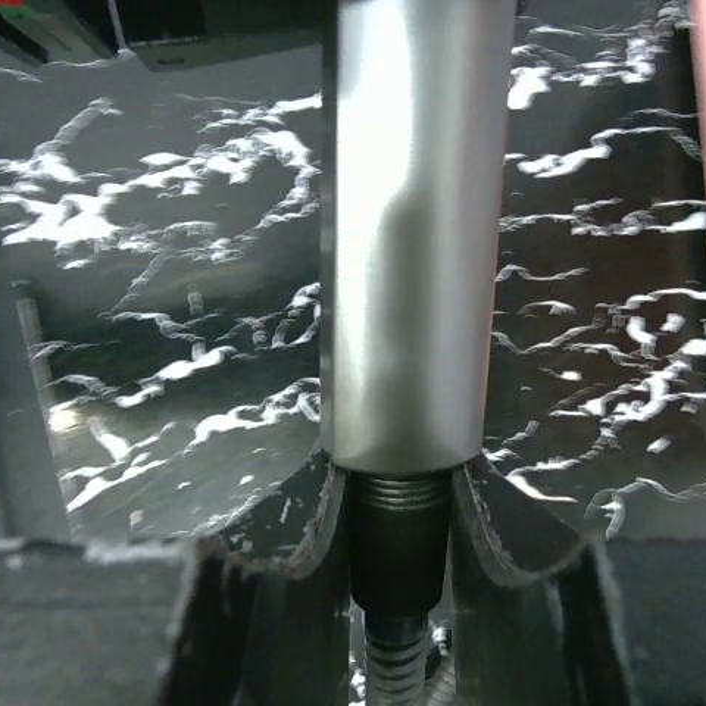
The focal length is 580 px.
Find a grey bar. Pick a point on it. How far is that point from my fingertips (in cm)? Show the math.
Where the fingertips would meet: pixel (406, 434), depth ~ 14.9 cm
Grey bar: pixel (415, 87), depth ~ 9.0 cm
Forward = object depth - fingertip depth = 9.0 - 14.9 = -5.9 cm
Right of the fingertips ~ 0.2 cm
Down from the fingertips ~ -6.2 cm
Total distance = sqrt(forward**2 + right**2 + down**2) = sqrt((-5.9)**2 + 0.2**2 + (-6.2)**2) = 8.6 cm
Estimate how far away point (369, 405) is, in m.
0.102
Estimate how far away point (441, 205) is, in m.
0.095
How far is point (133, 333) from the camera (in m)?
0.289
